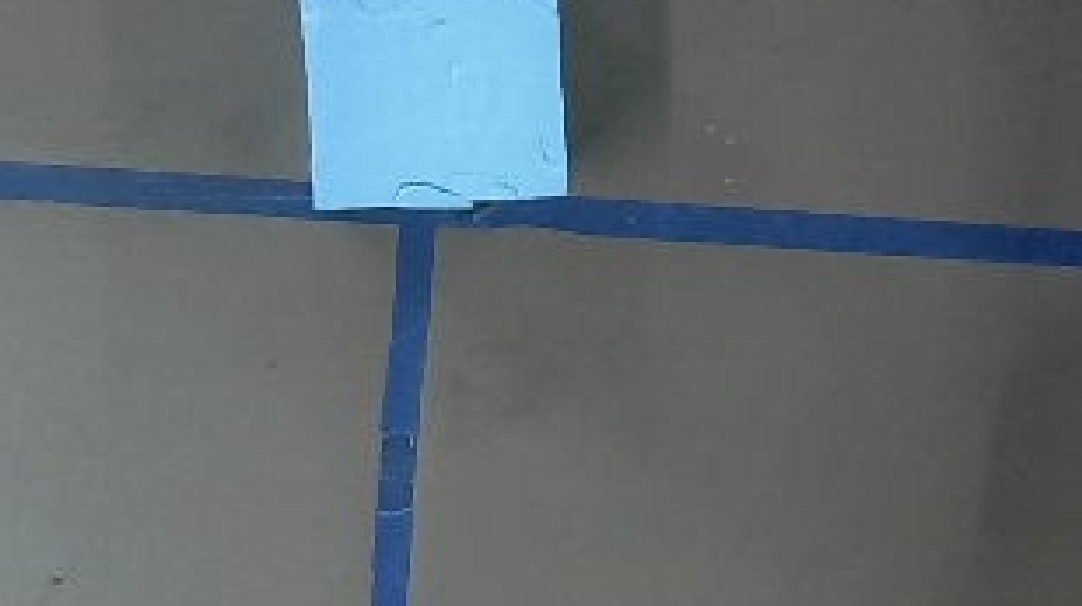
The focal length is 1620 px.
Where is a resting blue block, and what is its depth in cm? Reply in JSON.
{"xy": [432, 33], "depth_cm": 36.9}
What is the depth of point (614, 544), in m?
0.456
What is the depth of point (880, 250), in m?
0.439
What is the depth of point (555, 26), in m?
0.369
